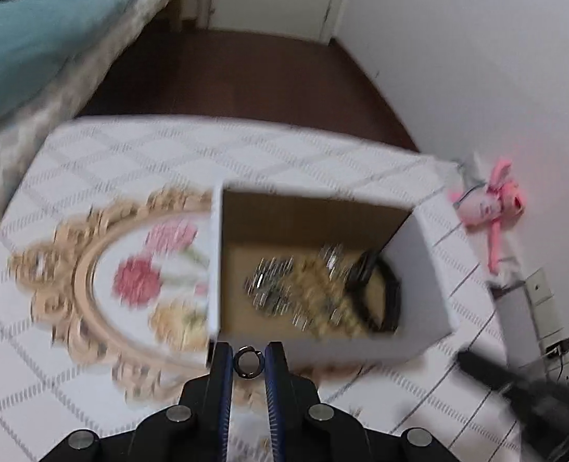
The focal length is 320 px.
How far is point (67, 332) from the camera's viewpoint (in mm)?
197

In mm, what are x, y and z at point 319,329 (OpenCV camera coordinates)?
(30, 80, 253)

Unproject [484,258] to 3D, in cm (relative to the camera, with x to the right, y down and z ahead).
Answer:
(54.6, 5.8, 74.1)

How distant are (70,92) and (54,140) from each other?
161mm

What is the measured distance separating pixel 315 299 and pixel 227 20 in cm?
216.4

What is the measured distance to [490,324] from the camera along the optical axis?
1.003ft

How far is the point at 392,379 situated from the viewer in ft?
0.795

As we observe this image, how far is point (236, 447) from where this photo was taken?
18.3 cm

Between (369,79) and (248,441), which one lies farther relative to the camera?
(369,79)

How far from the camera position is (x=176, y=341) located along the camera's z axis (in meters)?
0.220

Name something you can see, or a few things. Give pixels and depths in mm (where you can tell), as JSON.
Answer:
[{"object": "small dark ring", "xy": [248, 363]}, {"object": "black band", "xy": [384, 289]}, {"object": "white cardboard box", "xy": [426, 253], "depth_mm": 248}, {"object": "silver chain", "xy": [270, 279]}, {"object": "beaded bracelet", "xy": [317, 289]}]

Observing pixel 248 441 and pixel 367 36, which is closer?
pixel 248 441

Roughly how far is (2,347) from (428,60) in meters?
1.468

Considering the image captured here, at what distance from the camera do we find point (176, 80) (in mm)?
1273

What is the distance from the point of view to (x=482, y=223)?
773 mm

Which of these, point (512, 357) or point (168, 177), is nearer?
point (168, 177)

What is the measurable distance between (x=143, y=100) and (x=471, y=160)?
121.2 centimetres

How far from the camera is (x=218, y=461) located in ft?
0.187
